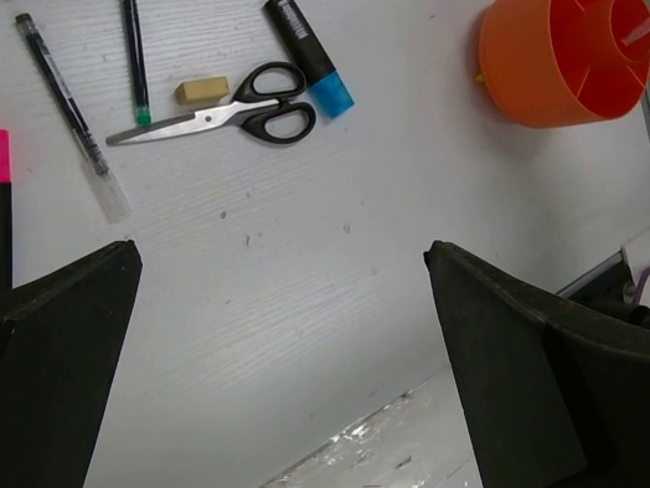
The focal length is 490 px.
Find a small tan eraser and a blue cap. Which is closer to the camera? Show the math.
Small tan eraser: pixel (201, 91), depth ≈ 33.6 cm
Blue cap: pixel (330, 92), depth ≈ 38.9 cm
Comparison: 33.6 < 38.9
Closer to the camera: small tan eraser
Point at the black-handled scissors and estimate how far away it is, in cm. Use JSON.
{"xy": [253, 107], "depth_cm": 36.9}
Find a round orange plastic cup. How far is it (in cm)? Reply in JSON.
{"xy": [560, 67], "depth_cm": 43.1}
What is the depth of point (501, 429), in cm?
9.9
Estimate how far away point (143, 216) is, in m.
0.336
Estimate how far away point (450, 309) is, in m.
0.132
